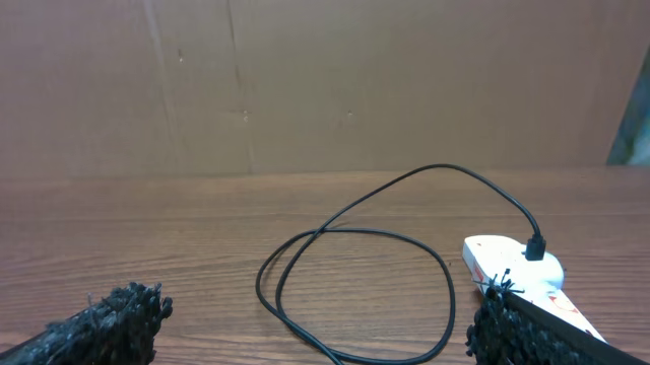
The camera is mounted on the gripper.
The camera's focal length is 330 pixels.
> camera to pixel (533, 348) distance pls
0.072 m.
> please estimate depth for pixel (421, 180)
0.579 m.
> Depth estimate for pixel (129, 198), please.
0.587 m.
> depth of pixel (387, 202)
0.518 m.
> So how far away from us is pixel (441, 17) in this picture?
0.522 m.
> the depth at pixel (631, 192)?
0.506 m.
